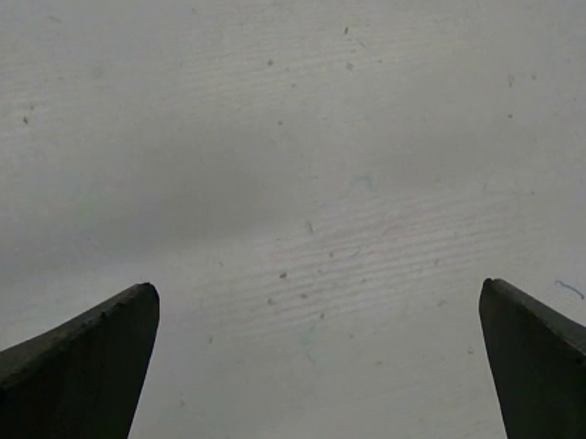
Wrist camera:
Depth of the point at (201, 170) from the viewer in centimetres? 28.2cm.
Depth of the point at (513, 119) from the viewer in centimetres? 30.6cm.
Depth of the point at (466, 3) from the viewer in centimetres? 29.3cm.
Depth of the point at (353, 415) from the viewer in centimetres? 31.2cm.
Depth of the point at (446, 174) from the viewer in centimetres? 30.3cm.
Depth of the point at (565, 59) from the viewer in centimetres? 30.6cm.
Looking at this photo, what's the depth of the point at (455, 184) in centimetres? 30.5cm.
